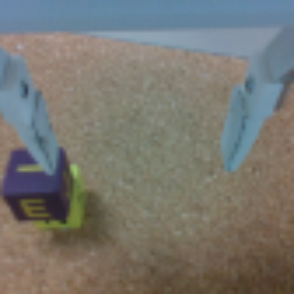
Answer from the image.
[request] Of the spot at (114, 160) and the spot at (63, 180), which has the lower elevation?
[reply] the spot at (114, 160)
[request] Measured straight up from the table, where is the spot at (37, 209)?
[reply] about 4.9 cm
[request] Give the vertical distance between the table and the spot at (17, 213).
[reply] about 4.6 cm
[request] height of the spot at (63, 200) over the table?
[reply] about 5.1 cm
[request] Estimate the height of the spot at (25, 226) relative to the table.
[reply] about 0.0 cm
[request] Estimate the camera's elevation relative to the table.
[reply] about 25.6 cm
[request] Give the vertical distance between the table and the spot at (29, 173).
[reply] about 6.9 cm
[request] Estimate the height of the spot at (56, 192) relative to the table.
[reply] about 6.4 cm
